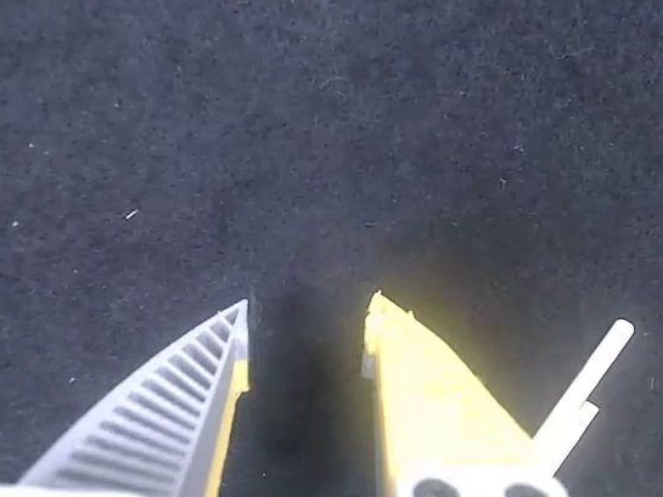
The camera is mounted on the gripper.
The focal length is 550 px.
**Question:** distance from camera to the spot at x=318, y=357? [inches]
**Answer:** around 5.8in

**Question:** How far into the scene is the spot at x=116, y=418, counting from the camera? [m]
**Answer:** around 0.089m

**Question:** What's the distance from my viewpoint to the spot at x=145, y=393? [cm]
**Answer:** around 9.6cm

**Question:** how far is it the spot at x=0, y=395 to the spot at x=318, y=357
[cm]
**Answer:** around 7.7cm

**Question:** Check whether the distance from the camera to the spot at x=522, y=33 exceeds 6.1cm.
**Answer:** yes

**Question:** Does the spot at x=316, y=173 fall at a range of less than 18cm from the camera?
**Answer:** yes

